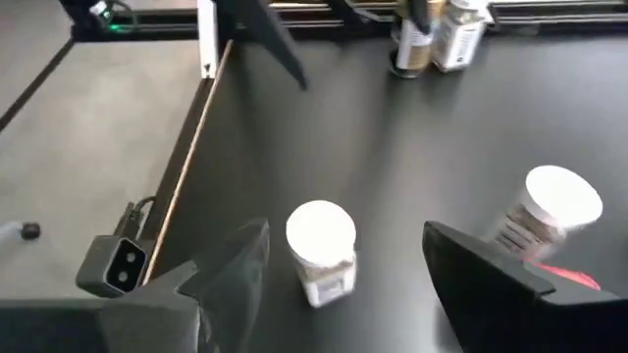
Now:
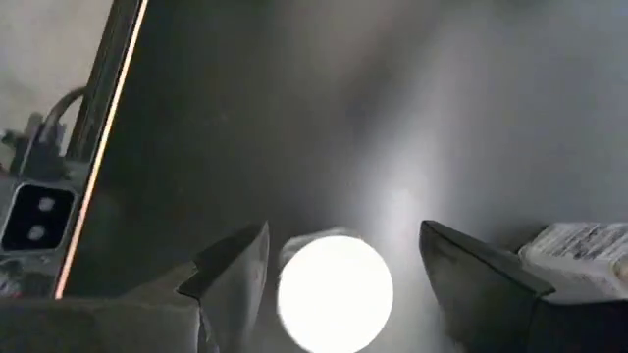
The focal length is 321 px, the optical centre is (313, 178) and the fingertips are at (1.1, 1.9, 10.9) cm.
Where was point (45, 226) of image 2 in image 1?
[128, 273]
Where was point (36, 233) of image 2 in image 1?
[123, 277]
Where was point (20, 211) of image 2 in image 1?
[117, 259]
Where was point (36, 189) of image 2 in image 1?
[127, 245]
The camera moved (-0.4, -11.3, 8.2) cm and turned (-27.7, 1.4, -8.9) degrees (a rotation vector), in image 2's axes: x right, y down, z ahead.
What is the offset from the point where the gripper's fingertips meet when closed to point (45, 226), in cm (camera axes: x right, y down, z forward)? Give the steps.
In image 1: (128, 273)
Lens distortion: small
Corrected for the turn = (128, 273) rotated by (27.7, -1.4, 8.9) degrees = (117, 84)
Shift in y = 84 - 226 = -142 px
Pixels from centre = 84 - 178 = -94 px
Depth = (focal length × move down - pixels from centre × move ahead) / shift = (321 × (-11.3) - (-94) × 8.2) / (-142) = (-3627.3 - (-770.8)) / (-142) = -2856.5 / (-142) = 20.1 cm
Right of the camera ≈ -17.1 cm
Down from the camera ≈ 3.0 cm
From the fingertips = (right, down, depth) - fingertips = (-17.1, 3.0, 20.1) - (1.1, 1.9, 10.9) = (-18.2, 1.1, 9.2) cm
Between the fingers? no
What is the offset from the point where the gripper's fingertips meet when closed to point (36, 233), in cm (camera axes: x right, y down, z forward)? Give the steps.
In image 1: (123, 277)
Lens distortion: small
Corrected for the turn = (123, 277) rotated by (27.7, -1.4, 8.9) degrees = (113, 87)
Shift in y = 87 - 233 = -146 px
Pixels from centre = 87 - 178 = -91 px
Depth = (focal length × move down - pixels from centre × move ahead) / shift = (321 × (-11.3) - (-91) × 8.2) / (-146) = (-3627.3 - (-746.2)) / (-146) = -2881.1 / (-146) = 19.7 cm
Right of the camera ≈ -17.3 cm
Down from the camera ≈ 3.4 cm
From the fingertips = (right, down, depth) - fingertips = (-17.3, 3.4, 19.7) - (1.1, 1.9, 10.9) = (-18.4, 1.5, 8.8) cm
Between the fingers? no
